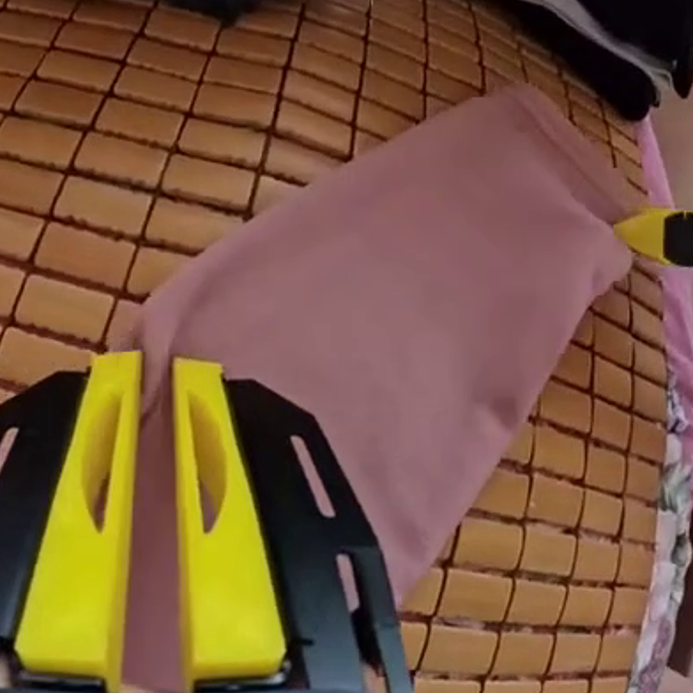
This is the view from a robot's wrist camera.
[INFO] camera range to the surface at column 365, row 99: 0.266 metres
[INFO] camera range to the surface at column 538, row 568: 0.234 metres
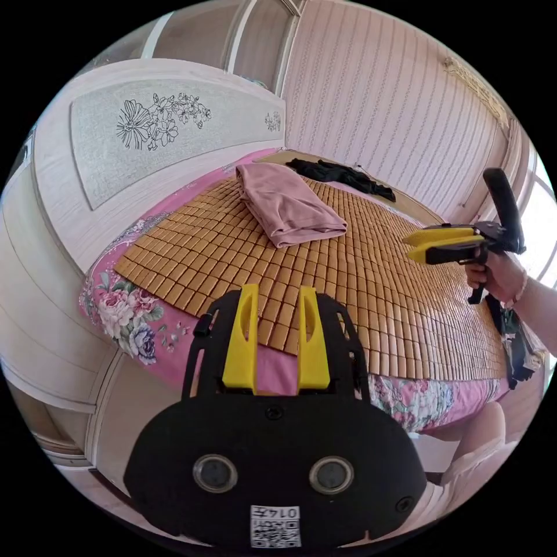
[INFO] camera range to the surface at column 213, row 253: 0.320 metres
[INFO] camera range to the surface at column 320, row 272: 0.336 metres
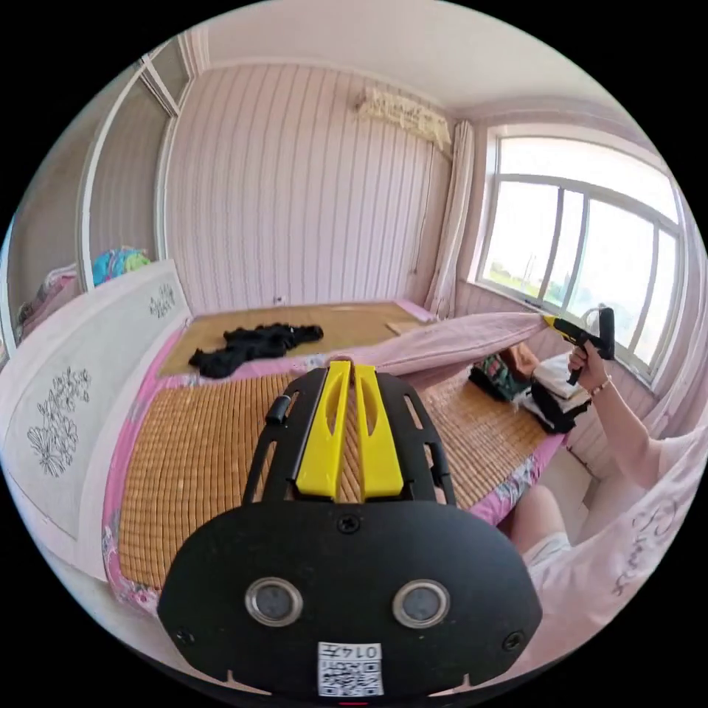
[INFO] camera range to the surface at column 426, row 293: 2.438 metres
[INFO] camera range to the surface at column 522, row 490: 0.567 metres
